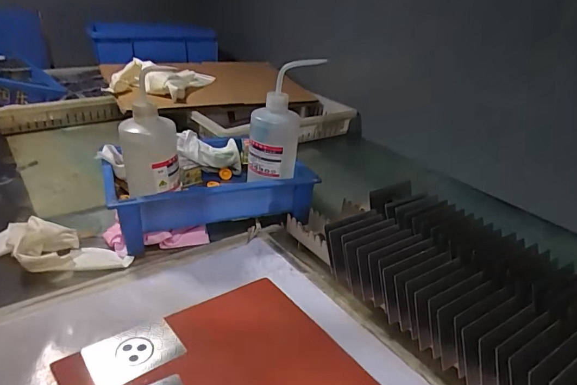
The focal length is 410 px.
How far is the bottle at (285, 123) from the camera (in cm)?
58.4
